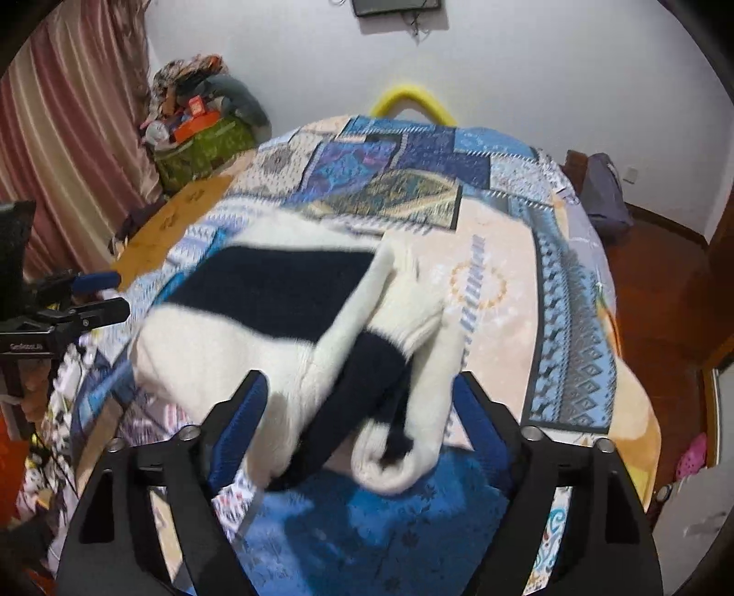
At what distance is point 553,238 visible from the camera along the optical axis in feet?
1.145

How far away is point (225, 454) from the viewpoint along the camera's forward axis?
2.60 inches

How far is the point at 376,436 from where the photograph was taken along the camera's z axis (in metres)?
0.146

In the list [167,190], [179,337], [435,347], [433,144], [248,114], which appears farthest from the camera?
[167,190]

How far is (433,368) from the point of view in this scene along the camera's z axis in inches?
7.60

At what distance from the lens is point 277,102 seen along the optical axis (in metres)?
1.314

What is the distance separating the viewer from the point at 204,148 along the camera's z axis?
1.204 m

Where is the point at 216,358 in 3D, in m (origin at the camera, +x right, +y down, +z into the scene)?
(-0.086, 0.033, 0.154)

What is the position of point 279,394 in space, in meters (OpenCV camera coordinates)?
(-0.039, 0.044, 0.132)

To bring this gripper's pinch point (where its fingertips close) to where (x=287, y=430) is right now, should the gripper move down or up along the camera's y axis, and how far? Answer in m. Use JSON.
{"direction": "down", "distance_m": 0.025}

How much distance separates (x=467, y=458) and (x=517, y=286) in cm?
15.8

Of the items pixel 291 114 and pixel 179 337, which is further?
pixel 291 114

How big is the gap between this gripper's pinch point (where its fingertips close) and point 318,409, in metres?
0.029

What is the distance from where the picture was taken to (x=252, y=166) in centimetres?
67.9

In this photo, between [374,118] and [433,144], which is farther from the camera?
[374,118]

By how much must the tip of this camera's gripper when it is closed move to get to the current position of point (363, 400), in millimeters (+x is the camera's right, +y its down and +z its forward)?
(2, 15, 16)

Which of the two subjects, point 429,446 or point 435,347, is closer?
point 429,446

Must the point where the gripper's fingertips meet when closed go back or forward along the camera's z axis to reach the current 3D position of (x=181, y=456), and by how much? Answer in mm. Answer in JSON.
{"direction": "back", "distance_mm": 71}

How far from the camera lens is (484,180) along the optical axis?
0.455 metres

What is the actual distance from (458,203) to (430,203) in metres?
0.036

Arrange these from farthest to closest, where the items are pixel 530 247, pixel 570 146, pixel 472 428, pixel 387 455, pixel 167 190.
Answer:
pixel 167 190, pixel 570 146, pixel 530 247, pixel 387 455, pixel 472 428

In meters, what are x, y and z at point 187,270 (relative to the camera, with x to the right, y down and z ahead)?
(-0.320, -0.064, 0.460)

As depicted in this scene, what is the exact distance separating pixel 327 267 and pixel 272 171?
22.30 inches

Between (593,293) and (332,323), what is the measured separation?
0.277 metres

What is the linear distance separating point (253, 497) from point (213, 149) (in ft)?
5.464

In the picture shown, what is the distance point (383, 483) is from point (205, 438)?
0.110 metres

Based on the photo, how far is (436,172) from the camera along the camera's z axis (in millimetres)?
505
